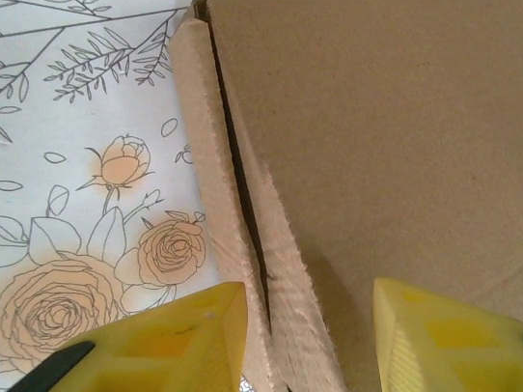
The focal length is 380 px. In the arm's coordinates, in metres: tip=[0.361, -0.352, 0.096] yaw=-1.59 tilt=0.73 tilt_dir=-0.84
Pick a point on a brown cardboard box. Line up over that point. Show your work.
Brown cardboard box: pixel (417, 140)
Going straight down, the gripper lands at: (250, 268)
Gap right in the picture ~ 0.058 m
Gap up in the picture ~ 0.042 m
Picture right, in the arm's axes = (cos(yaw), sin(yaw)) = (cos(-1.59), sin(-1.59)) = (-0.019, -1.000)
Picture up, in the arm's axes = (-sin(yaw), cos(yaw)) = (1.000, -0.019)
Move = gap right * picture right + gap up * picture up = 0.058 * (-0.019, -1.000) + 0.042 * (1.000, -0.019) = (0.041, -0.059) m
Goal = tip + move = (0.361, -0.352) + (0.041, -0.059) = (0.402, -0.411) m
Distance to move = sqrt(0.041**2 + (-0.059)**2) = 0.072 m
Lined up already (within 0.02 m)? 0.072 >= 0.02, so no
